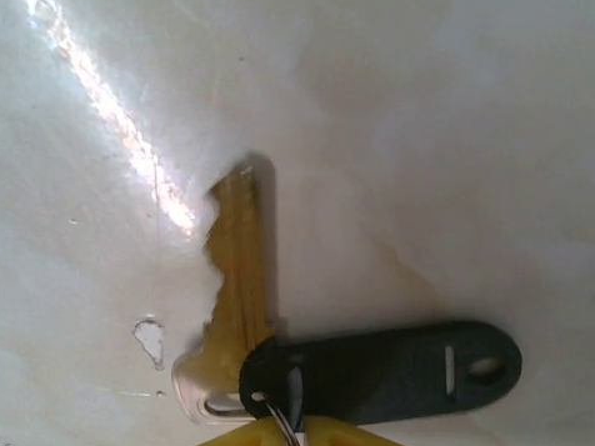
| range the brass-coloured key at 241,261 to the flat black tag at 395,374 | 3 cm |
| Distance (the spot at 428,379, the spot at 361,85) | 5 cm |
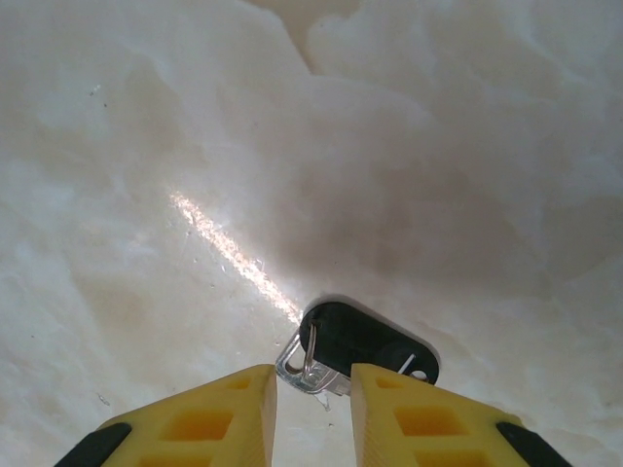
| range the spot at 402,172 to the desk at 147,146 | 7 cm |
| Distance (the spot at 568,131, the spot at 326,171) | 6 cm |
